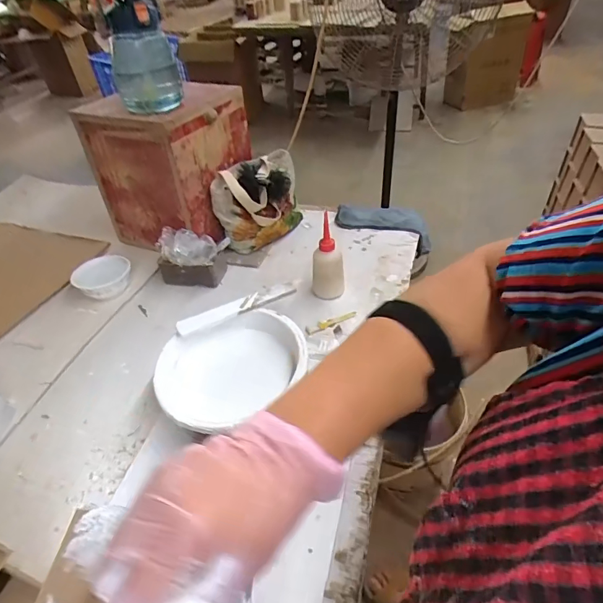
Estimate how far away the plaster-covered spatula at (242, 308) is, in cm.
69.7
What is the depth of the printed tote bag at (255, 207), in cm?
97.0
